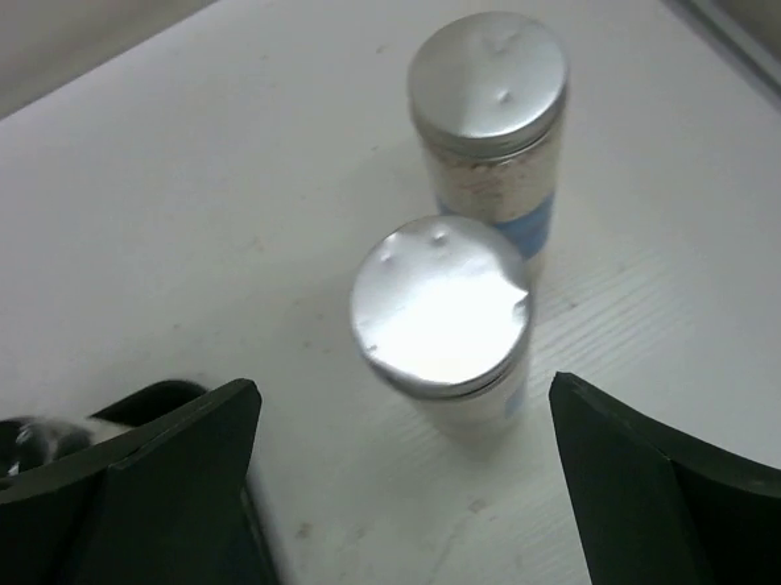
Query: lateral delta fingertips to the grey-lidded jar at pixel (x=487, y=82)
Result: From here, 1 in to the right.
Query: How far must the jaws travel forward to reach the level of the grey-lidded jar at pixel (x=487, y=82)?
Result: Estimated 4 in.
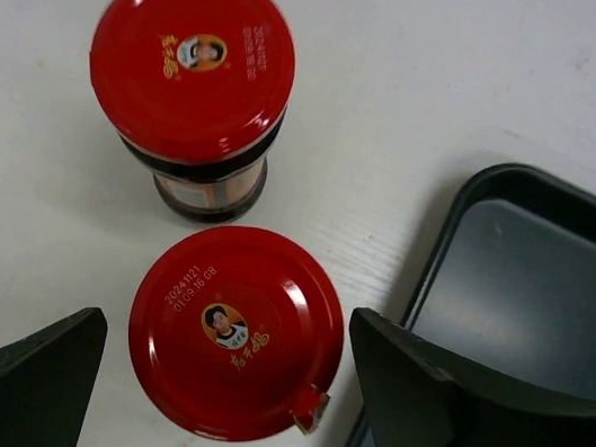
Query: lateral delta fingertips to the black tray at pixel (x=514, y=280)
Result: From here, 7 in to the right.
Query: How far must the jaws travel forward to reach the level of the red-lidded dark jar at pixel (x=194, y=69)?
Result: Estimated 2 in.
